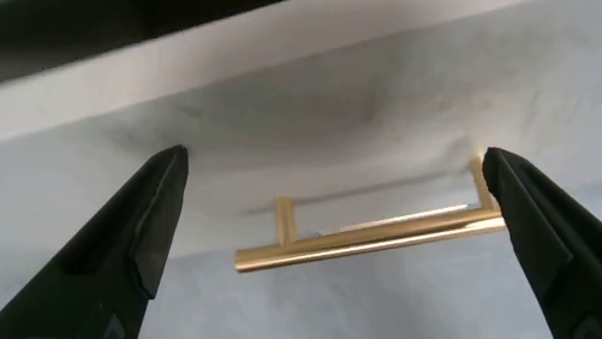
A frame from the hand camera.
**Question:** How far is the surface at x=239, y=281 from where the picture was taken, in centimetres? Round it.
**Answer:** 63 centimetres

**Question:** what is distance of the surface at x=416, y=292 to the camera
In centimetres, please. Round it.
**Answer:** 56 centimetres

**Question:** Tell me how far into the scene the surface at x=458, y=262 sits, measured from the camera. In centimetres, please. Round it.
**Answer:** 54 centimetres

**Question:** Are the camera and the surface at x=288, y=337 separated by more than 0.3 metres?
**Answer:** yes

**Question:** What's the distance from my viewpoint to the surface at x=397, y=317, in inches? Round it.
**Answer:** 22 inches

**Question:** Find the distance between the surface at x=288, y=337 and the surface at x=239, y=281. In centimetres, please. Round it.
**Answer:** 11 centimetres

